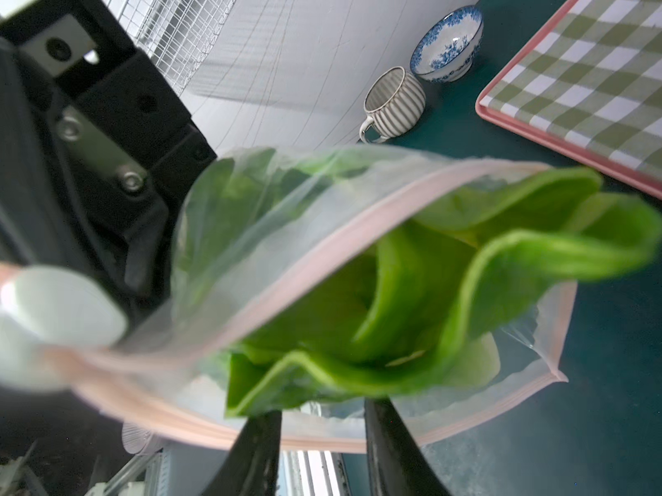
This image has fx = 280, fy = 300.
**Quick one: depth of the spot at [290, 105]?**
569 mm from the camera.

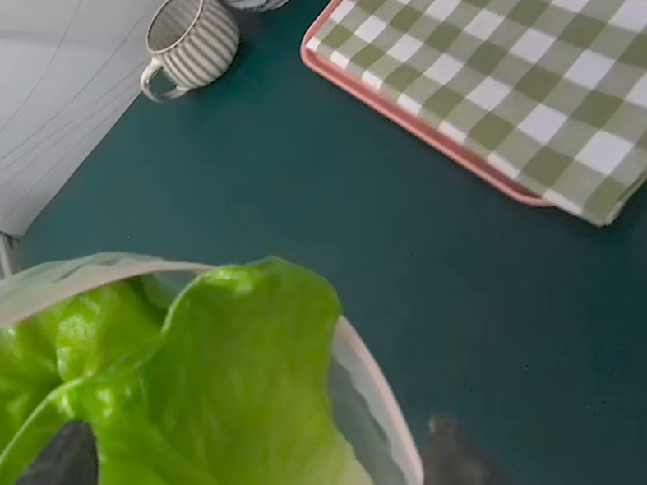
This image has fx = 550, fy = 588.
**Quick one: depth of the spot at [110, 165]?**
662 mm from the camera.

